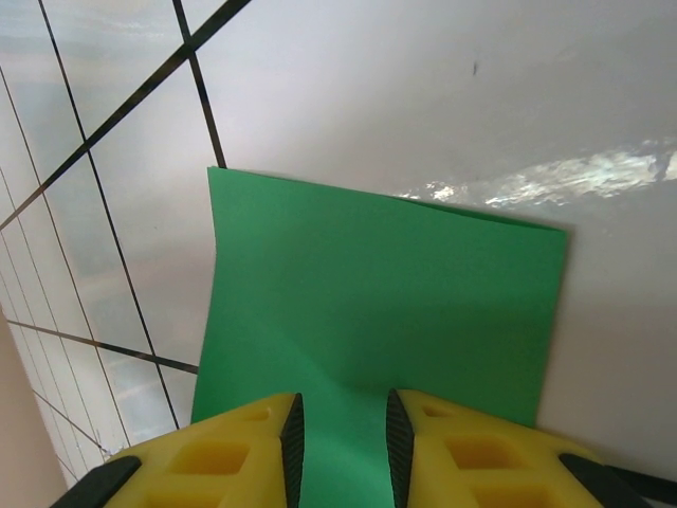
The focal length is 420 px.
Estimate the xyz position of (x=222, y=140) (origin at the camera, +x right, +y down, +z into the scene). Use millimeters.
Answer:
(-31, -31, 111)

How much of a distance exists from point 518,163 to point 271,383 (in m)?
0.095

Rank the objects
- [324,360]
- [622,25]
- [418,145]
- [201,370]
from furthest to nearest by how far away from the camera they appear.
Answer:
1. [201,370]
2. [324,360]
3. [418,145]
4. [622,25]

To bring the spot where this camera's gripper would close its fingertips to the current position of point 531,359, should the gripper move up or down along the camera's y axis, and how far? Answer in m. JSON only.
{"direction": "up", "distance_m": 0.018}

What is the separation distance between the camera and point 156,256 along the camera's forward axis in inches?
6.35

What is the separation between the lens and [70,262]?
252 mm

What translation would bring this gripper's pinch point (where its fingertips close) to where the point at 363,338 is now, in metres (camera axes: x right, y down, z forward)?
(0.004, -0.016, 0.001)

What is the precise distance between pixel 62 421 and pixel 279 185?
498 millimetres

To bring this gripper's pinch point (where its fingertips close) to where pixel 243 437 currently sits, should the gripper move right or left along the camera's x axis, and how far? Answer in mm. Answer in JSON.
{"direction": "left", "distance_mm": 18}

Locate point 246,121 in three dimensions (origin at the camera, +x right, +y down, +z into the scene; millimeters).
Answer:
(-22, -34, 102)

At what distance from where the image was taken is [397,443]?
0.085 meters

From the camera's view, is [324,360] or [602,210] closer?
[602,210]

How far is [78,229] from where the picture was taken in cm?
22.1

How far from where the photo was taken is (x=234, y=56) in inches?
3.89

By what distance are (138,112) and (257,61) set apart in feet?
0.221

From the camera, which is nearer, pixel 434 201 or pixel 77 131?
pixel 434 201

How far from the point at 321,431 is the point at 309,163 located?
7.3 cm

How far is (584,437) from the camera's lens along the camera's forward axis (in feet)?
0.219

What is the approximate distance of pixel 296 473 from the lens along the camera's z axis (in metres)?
0.089

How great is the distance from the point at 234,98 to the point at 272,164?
0.020 meters

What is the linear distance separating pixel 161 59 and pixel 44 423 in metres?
0.651

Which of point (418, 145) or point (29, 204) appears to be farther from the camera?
point (29, 204)

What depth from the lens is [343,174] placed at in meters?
0.086

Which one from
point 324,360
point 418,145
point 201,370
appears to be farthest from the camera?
point 201,370

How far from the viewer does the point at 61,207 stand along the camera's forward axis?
0.232m

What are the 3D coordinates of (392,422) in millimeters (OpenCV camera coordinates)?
(12, 35, 88)

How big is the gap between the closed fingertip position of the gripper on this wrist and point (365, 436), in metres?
0.015
